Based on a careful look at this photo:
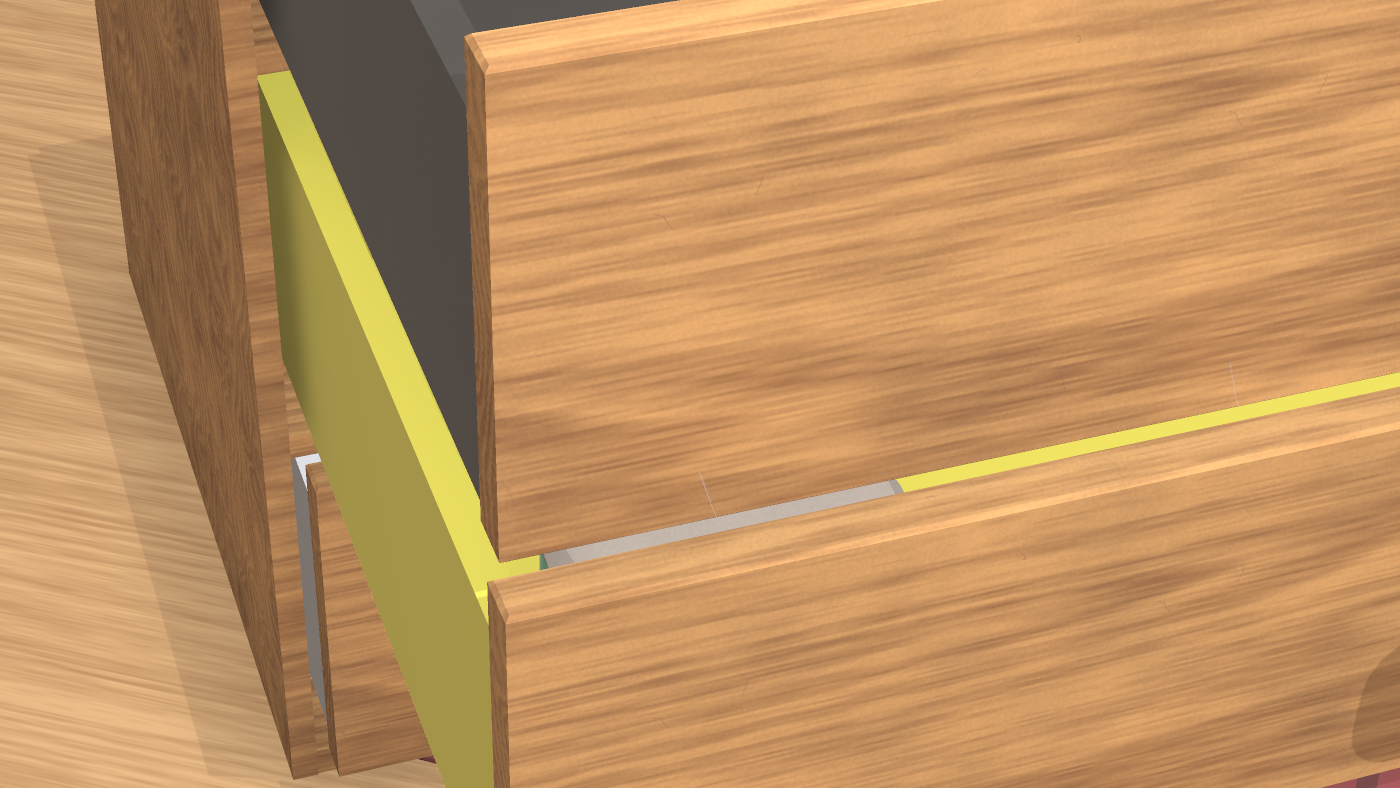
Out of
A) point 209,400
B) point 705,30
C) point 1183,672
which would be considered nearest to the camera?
point 705,30

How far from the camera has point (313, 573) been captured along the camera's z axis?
2.480 feet

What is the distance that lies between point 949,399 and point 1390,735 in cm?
16.4

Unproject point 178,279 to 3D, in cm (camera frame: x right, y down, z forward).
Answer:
(-15.2, -3.3, 81.9)

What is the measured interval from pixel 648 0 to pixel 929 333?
0.590ft

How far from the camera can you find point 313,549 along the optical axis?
28.80 inches

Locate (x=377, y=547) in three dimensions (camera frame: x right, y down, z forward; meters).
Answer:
(-0.074, 0.035, 0.642)

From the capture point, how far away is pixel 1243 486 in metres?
0.550

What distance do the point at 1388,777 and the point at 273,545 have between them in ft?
1.040

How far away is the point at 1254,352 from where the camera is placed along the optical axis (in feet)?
1.747

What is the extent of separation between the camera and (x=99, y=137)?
1033mm

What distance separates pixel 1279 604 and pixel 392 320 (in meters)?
0.196

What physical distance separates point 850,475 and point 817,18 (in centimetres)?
9.9

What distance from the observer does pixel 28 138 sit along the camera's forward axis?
1.032 meters

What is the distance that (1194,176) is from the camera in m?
0.500

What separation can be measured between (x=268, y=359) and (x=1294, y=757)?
0.264m

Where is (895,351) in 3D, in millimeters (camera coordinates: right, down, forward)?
(35, -8, 501)

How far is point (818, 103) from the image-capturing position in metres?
0.462

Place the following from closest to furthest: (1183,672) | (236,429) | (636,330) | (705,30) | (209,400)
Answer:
(705,30), (636,330), (1183,672), (236,429), (209,400)

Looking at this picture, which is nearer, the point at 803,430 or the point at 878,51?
the point at 878,51

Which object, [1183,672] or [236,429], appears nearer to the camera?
[1183,672]

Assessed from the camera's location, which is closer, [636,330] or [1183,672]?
[636,330]

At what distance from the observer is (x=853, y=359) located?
49.9 centimetres
